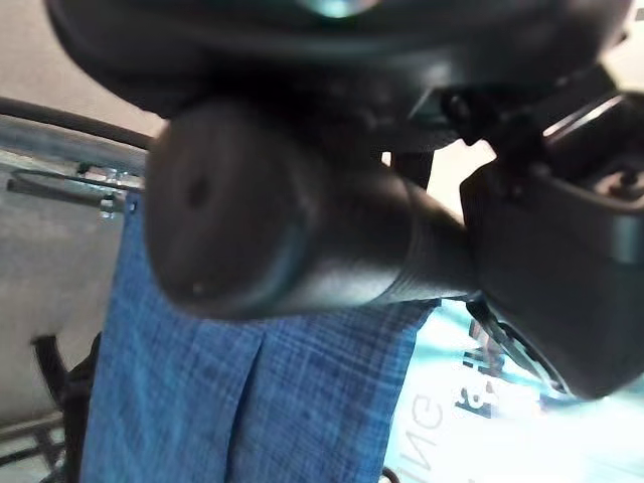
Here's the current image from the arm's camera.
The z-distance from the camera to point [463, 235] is 75 mm.
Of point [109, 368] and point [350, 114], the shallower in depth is point [350, 114].
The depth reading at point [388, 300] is 80 mm.
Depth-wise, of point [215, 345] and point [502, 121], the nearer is point [502, 121].
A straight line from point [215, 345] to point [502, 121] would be 153 mm long.
